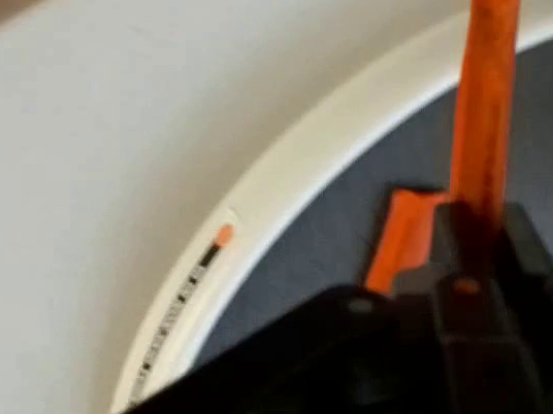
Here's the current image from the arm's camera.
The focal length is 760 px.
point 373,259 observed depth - 32 cm.
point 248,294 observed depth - 29 cm.
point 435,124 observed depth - 30 cm.
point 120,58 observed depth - 26 cm.
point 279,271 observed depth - 30 cm.
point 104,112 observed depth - 26 cm.
